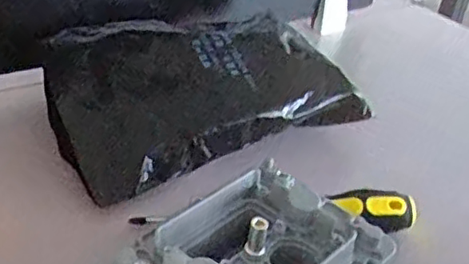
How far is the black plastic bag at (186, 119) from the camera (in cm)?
53.8
